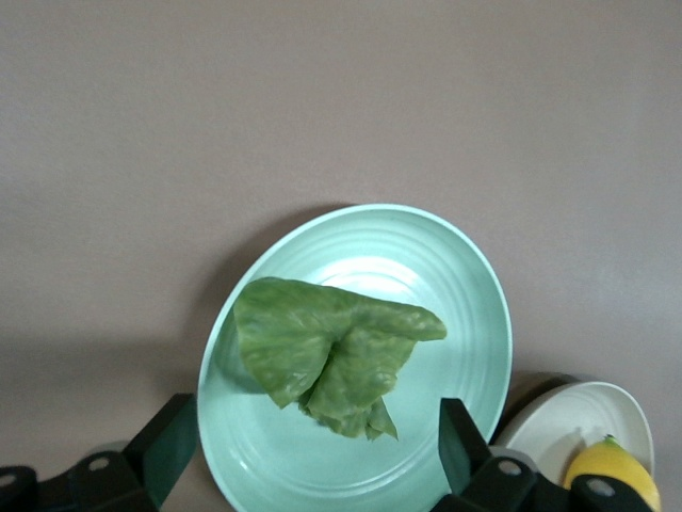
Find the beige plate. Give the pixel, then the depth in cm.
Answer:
[554, 421], 33.6 cm

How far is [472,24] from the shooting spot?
0.27 meters

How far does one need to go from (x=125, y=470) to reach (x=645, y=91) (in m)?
0.45

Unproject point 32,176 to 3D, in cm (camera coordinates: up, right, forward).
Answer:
(3.8, -14.1, 18.5)

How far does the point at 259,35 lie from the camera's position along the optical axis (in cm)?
21.9

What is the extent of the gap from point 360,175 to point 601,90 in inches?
9.10

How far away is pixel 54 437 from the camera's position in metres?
0.20

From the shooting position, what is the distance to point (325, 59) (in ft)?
0.77

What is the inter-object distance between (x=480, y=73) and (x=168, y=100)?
20.1 centimetres

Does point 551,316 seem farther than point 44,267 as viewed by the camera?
Yes

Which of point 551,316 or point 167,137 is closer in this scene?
point 167,137

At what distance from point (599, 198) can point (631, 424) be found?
0.660 feet

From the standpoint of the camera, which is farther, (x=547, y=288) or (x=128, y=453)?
(x=547, y=288)

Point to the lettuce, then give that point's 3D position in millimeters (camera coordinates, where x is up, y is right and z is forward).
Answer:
(325, 352), at (-51, -10, 229)

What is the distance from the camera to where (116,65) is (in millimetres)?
194

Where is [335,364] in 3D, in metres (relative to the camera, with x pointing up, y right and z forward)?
(-0.058, -0.005, 0.232)

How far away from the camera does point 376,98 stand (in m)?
0.25

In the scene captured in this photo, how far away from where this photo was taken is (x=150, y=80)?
0.20m

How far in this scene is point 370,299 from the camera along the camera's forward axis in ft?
0.78
